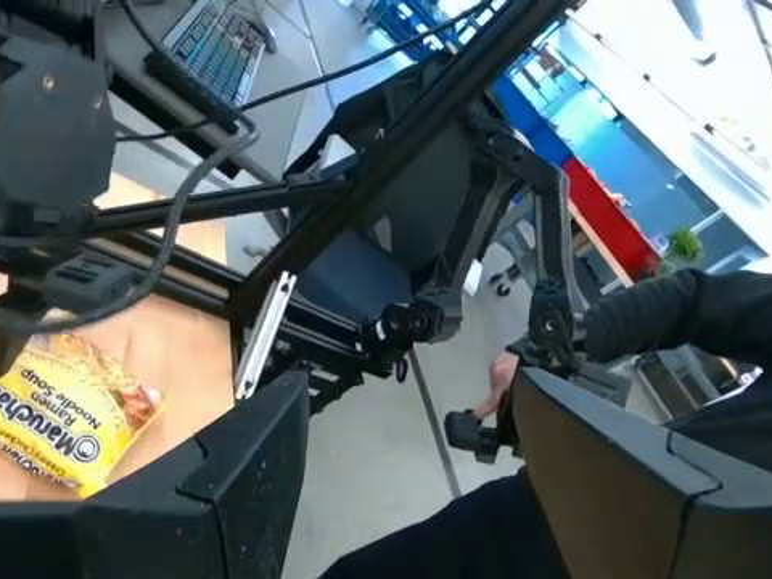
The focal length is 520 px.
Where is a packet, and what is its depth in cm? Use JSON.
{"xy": [32, 422], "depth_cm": 37.6}
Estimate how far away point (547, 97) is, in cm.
503.6
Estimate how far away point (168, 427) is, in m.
0.495
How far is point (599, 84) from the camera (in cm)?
503.4
